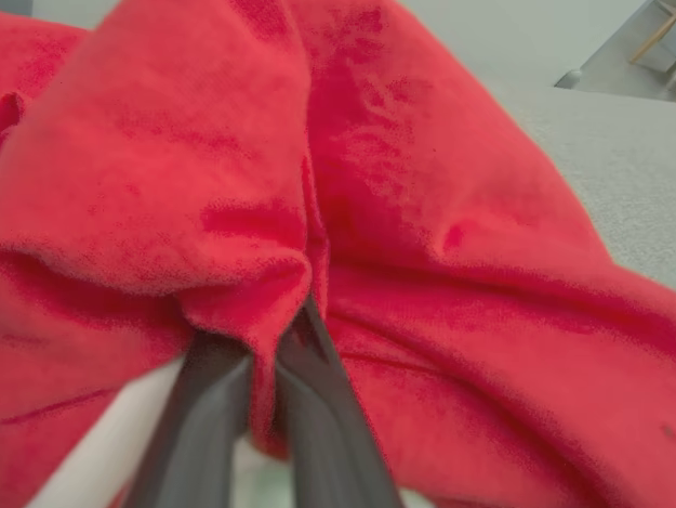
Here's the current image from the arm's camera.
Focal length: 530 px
The camera depth at point (559, 115) is 405 millimeters.
Of point (508, 61) and point (652, 57), the shallower in depth is point (508, 61).
Between point (512, 62) and point (599, 130), the greater distance from the camera belongs to point (512, 62).
The vector from point (559, 115) to point (512, 62) has a length of 567 millimeters.
